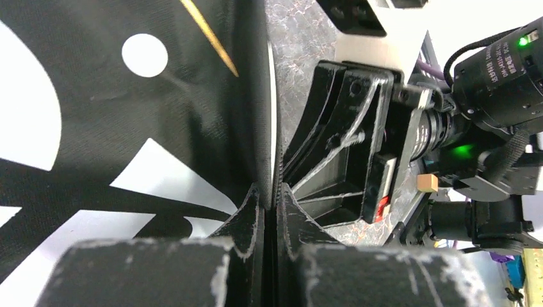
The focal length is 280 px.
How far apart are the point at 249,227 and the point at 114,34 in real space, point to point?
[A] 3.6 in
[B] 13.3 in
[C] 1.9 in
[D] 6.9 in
D

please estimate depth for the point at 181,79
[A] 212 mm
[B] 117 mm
A

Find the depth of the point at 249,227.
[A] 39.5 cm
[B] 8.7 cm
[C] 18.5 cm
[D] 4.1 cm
B

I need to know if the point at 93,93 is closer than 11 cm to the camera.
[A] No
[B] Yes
A

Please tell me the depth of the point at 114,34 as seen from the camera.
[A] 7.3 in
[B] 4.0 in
A

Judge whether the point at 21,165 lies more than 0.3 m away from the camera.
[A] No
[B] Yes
A

